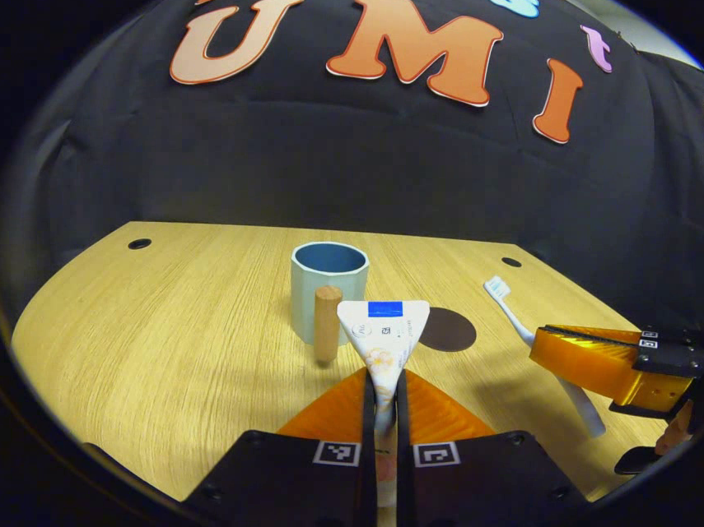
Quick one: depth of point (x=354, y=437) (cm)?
7.5cm or so.
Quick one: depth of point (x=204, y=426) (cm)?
16.7cm or so.
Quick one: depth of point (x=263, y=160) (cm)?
52.5cm or so.
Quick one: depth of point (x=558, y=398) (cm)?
20.9cm or so.
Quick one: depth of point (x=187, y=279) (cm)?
38.2cm or so.
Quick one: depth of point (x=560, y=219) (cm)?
64.4cm or so.
